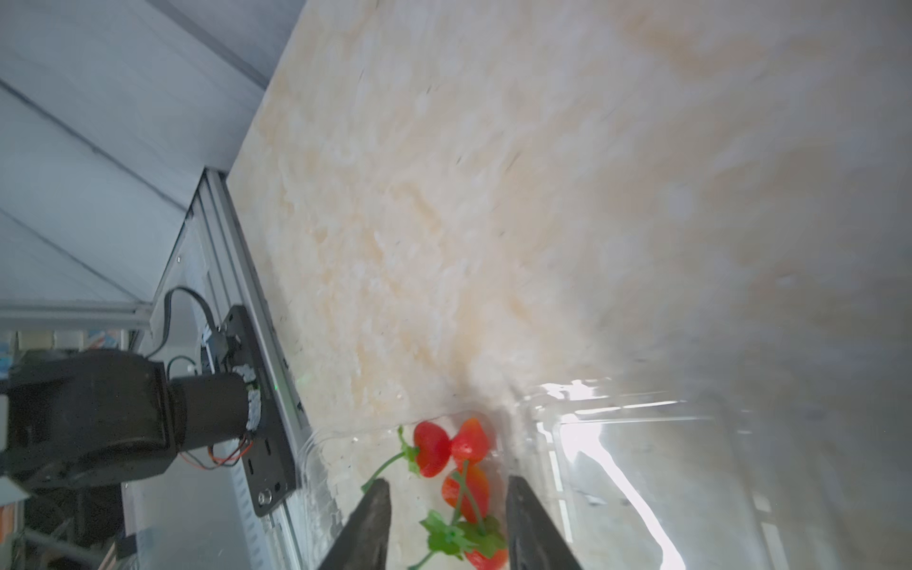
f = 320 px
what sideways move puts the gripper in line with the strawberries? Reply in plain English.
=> 0.2 inches left, more or less.
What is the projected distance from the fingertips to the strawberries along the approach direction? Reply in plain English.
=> 2.2 inches more.
